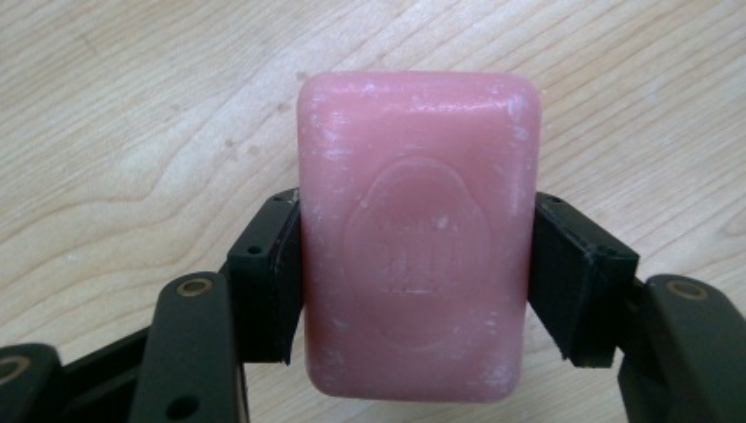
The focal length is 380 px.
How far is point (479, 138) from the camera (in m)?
0.071
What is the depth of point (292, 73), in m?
0.126
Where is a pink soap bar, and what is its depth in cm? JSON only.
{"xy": [417, 140], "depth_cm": 7.1}
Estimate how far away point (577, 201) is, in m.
0.135
